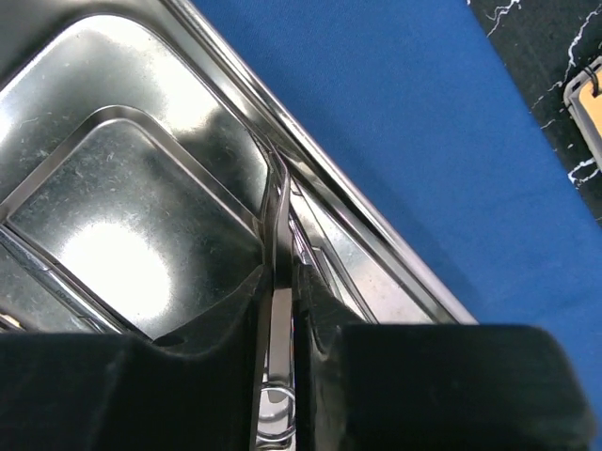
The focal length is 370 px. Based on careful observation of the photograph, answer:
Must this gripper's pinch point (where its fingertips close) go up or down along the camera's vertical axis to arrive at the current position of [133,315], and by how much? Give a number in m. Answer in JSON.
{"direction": "down", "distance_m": 0.019}

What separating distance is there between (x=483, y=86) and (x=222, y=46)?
0.367 feet

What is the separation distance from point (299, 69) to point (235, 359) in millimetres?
114

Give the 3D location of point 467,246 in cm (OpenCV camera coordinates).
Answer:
(8.0, 0.8, 17.7)

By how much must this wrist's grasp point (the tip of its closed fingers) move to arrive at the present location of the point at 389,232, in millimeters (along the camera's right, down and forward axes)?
(46, -15, 11)

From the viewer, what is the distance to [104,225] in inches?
5.58

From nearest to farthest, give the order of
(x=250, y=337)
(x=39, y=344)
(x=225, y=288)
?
(x=39, y=344) < (x=250, y=337) < (x=225, y=288)

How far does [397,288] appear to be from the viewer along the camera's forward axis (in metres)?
0.177

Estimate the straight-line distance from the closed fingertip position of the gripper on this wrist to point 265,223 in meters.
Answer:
0.020

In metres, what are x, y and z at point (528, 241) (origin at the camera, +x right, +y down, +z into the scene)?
(0.113, 0.006, 0.183)

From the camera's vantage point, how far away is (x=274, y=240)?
0.471 feet

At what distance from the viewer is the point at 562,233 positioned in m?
0.186

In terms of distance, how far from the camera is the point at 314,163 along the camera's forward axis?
0.150 m

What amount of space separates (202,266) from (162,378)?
0.115m

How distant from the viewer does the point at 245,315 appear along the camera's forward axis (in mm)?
89

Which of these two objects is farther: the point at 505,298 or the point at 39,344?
the point at 505,298

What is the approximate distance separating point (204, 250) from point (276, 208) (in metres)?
0.035

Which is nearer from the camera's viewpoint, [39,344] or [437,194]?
[39,344]

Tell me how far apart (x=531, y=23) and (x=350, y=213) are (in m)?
0.121

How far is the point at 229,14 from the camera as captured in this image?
13.4 centimetres

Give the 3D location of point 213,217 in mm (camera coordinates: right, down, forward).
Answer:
(-36, -5, 150)

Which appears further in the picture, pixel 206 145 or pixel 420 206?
pixel 420 206

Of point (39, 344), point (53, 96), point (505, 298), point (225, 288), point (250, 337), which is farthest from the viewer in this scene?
point (505, 298)

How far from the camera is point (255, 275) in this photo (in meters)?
0.126

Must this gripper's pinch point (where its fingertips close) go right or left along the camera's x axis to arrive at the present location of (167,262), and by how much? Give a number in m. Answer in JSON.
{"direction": "left", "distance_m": 0.046}

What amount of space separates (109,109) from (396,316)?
0.498ft

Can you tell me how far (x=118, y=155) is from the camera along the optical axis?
13.6 centimetres
